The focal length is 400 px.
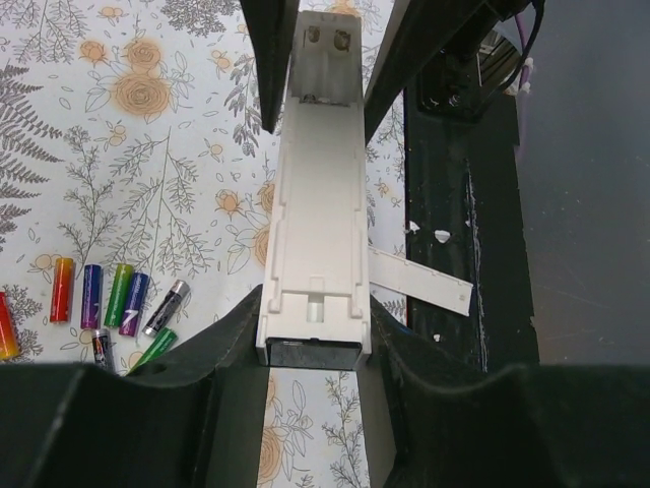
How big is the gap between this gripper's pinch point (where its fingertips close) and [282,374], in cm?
15.6

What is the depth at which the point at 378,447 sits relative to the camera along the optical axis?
9.1cm

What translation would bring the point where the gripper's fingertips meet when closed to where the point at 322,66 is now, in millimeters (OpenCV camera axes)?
(4, -90, 9)

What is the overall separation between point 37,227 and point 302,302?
259 mm

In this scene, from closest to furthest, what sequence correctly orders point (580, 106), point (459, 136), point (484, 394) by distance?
point (484, 394), point (459, 136), point (580, 106)

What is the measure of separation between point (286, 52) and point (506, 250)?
0.989 ft

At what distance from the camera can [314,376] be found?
29.0 cm

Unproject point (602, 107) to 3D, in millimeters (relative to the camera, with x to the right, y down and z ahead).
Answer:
(339, -166, 466)

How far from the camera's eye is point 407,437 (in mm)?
64

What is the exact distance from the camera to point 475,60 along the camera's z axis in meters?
0.431

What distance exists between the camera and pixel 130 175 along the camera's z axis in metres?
0.303

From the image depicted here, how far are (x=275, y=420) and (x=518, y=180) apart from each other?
322mm

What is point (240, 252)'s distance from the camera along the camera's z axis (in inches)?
12.02

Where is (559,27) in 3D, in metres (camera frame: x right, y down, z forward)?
(0.303, -0.275, 0.492)

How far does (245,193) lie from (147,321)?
12.1cm

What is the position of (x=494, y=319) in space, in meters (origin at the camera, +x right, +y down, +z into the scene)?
(0.152, 0.062, 0.340)

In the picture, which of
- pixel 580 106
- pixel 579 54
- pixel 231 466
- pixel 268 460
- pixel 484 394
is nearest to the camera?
pixel 484 394

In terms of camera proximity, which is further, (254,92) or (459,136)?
(459,136)

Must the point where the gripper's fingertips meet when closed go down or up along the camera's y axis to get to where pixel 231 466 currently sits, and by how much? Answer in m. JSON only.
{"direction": "down", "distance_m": 0.026}

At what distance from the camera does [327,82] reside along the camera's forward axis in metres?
0.153

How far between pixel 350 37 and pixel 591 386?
0.169 metres

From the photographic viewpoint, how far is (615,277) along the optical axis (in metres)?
0.390

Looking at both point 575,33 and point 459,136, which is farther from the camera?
point 575,33

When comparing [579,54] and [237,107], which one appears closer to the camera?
[237,107]

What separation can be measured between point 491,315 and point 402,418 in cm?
30.7

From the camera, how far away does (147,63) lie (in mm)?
337

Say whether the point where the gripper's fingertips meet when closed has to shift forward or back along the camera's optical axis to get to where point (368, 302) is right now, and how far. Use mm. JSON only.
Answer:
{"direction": "back", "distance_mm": 43}
